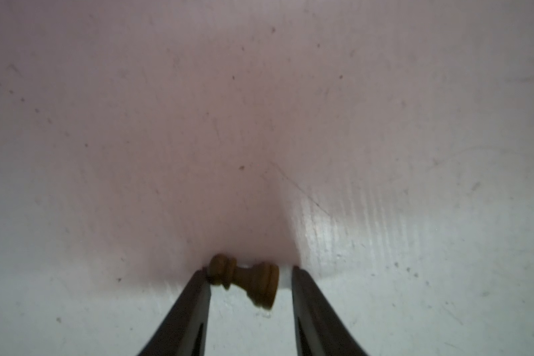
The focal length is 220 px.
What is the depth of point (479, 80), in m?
0.075
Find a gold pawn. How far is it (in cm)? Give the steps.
Pixel: (258, 279)
Edge pixels: (207, 269), (276, 288)
Apparent size = sqrt((276 - 207)^2 + (288 - 269)^2) = 72 px
Physical size ≈ 2.9 cm
Depth = focal length * physical size / apparent size = 220 * 2.9 / 72 = 8.9 cm
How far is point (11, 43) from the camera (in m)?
0.070
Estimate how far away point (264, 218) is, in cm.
8.9
